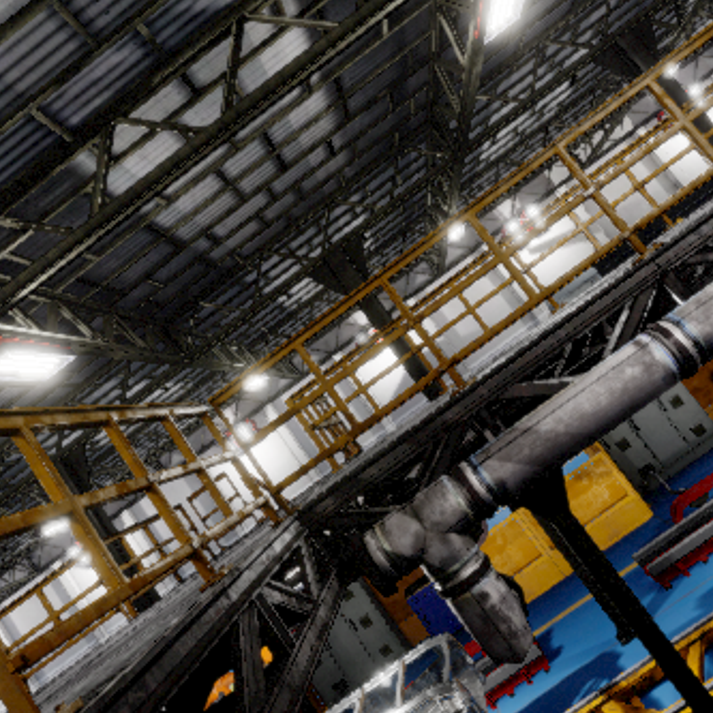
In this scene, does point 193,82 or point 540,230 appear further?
point 193,82

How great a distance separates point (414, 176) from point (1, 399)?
37.7 feet

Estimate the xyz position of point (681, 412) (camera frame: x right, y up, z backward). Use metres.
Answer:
(6.71, -1.13, -14.50)

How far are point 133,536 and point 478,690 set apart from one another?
2521cm

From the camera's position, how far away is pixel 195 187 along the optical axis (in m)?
10.9

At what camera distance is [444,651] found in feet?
27.2

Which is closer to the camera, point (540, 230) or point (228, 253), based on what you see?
point (540, 230)

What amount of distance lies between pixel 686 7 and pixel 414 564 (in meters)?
22.2

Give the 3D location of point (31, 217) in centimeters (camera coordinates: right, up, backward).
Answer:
(-423, 181, -869)

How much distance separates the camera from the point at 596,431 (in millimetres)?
5621

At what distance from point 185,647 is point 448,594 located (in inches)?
115

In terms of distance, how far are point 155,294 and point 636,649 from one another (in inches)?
403

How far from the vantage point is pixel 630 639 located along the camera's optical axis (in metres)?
9.63

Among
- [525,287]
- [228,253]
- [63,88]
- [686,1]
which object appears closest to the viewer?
[525,287]

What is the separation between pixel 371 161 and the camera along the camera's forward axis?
49.8 ft

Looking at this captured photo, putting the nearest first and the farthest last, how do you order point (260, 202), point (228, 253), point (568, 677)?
point (568, 677) < point (260, 202) < point (228, 253)

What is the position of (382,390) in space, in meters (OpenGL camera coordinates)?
(1.06, -1.46, -30.11)

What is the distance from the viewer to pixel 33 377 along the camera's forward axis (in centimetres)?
921

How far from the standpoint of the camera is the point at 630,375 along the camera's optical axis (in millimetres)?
5578

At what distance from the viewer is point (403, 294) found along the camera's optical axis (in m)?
30.3

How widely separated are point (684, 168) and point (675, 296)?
2689 centimetres

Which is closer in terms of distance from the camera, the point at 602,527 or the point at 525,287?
the point at 525,287

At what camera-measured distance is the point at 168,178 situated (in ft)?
25.0
